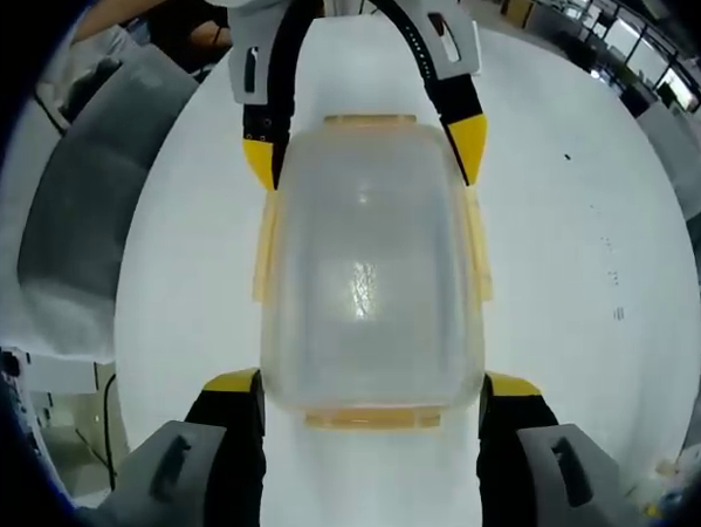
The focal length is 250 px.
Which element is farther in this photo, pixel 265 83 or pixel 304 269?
pixel 304 269

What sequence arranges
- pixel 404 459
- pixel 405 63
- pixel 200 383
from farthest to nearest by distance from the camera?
1. pixel 405 63
2. pixel 200 383
3. pixel 404 459

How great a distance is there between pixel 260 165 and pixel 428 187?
11.0 cm

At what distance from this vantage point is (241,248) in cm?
20.3

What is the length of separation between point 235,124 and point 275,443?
1.135 ft

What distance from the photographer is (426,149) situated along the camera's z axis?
6.20 inches

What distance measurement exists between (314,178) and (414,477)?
245mm

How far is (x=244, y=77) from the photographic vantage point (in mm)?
95

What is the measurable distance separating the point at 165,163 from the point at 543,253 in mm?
470

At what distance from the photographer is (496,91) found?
0.249 metres

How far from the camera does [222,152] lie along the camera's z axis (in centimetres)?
24.2

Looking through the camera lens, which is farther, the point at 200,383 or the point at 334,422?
the point at 200,383

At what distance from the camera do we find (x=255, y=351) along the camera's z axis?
0.177m

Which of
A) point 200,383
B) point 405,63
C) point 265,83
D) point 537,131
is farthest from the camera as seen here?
point 405,63

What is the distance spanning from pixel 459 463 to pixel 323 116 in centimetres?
36.2

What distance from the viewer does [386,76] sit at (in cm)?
26.3

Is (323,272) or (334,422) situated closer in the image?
(334,422)

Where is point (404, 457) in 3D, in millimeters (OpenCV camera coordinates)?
(38, 149, 144)

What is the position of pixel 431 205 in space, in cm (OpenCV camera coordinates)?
(5.2, -3.8, 15.3)

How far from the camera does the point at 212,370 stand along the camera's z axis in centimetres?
17.5

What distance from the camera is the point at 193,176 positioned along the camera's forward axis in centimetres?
23.9

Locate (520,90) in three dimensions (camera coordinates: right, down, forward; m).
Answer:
(0.264, -0.280, 0.253)

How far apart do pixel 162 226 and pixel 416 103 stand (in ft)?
1.076
